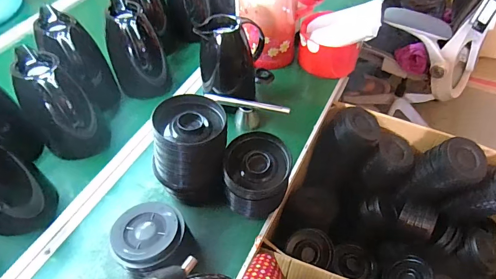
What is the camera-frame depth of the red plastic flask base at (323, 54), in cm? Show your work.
Opposite edges: (327, 11), (327, 79)
Actual size across the view ~ 19.4 cm
Apparent size = 79 - 11 = 68 px
Focal length ~ 340 px
Depth = focal length * actual size / apparent size = 340 * 19.4 / 68 = 97.0 cm
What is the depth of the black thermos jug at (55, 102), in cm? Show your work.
Opposite edges: (15, 48), (98, 154)
Actual size across the view ~ 27.3 cm
Apparent size = sqrt((98 - 15)**2 + (154 - 48)**2) = 135 px
Depth = focal length * actual size / apparent size = 340 * 27.3 / 135 = 68.8 cm
